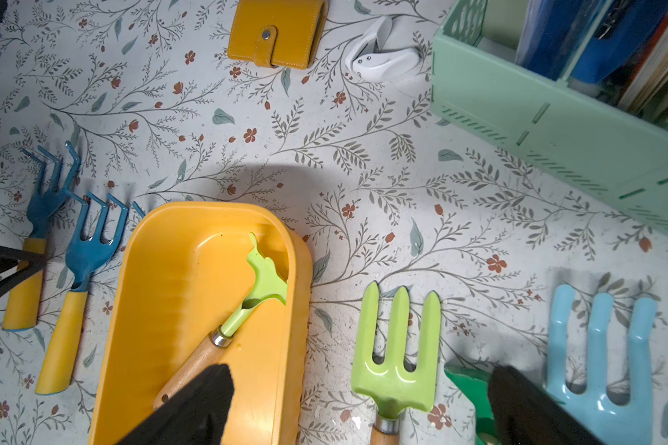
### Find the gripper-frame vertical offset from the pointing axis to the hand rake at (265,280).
Down by 3.2 inches

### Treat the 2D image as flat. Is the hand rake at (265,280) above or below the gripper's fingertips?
Above

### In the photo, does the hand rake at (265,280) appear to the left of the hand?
Yes

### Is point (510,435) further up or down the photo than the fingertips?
Down

